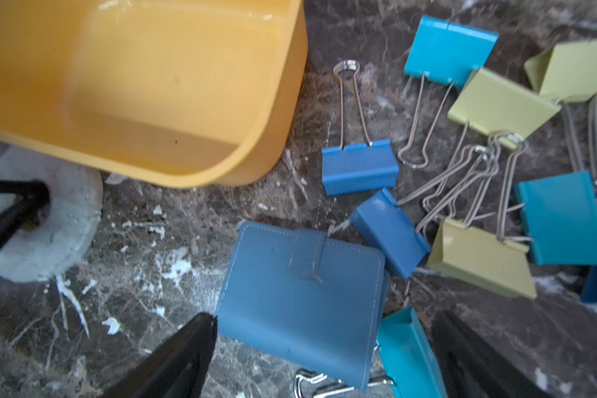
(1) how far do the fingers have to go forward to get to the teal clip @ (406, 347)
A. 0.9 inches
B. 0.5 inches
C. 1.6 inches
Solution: A
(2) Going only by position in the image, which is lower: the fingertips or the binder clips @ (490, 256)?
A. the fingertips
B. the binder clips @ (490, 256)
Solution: A
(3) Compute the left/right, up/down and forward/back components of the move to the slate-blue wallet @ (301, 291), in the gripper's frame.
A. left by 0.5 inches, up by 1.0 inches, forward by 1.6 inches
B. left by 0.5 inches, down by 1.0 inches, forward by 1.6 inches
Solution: B
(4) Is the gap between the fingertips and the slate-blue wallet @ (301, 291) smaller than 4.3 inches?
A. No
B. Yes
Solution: B
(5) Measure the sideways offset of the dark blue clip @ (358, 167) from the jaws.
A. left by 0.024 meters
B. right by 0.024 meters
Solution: B
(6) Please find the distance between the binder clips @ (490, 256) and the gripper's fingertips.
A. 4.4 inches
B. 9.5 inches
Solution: A
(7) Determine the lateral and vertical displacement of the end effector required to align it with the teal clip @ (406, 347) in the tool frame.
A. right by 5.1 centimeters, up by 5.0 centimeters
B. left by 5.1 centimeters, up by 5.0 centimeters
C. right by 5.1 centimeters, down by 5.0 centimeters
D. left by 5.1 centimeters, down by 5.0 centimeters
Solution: C
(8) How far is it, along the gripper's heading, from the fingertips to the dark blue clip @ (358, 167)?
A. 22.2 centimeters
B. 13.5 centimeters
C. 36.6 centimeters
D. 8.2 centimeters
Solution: D
